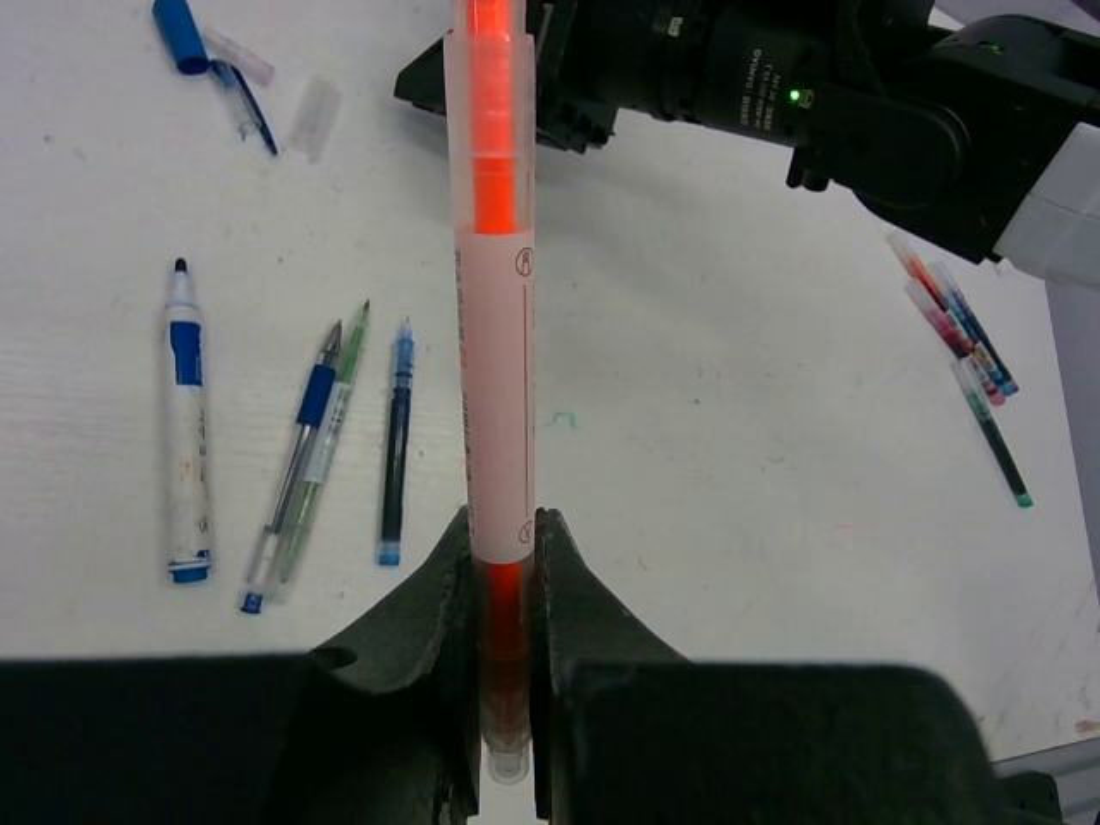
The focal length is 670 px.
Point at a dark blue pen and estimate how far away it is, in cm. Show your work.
Location: (397, 439)
Edges: (387, 566), (406, 319)
Span in pixels = √((406 - 387)² + (566 - 319)²) = 248 px
Real span ≈ 12.3 cm
Distance = focal length × real span / span in pixels = 670 × 12.3 / 248 = 33.2 cm
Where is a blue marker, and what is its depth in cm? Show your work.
Location: (188, 430)
Edges: (185, 260), (191, 583)
Span in pixels = √((191 - 185)² + (583 - 260)²) = 323 px
Real span ≈ 13.9 cm
Distance = focal length × real span / span in pixels = 670 × 13.9 / 323 = 28.8 cm
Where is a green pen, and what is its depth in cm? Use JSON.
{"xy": [348, 370], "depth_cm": 31.7}
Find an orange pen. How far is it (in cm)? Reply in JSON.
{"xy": [492, 346], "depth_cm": 8.3}
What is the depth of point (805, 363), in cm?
48.1
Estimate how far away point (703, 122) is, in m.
0.286
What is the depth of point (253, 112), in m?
0.322
